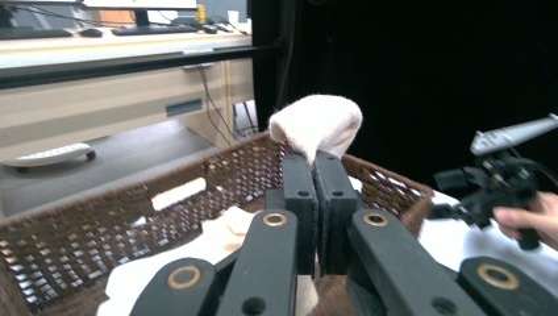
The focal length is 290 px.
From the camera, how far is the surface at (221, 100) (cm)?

Its depth is about 173.8 cm.

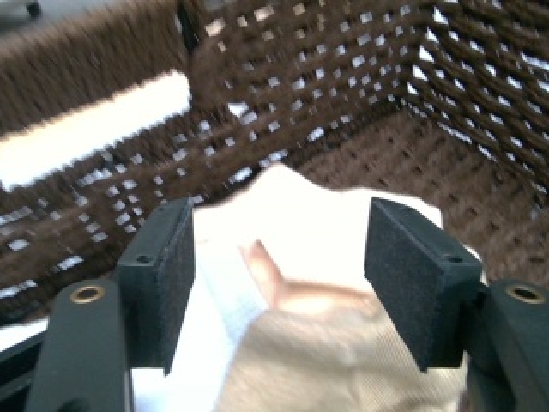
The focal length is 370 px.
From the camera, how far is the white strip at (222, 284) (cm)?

Its depth is about 15.5 cm.

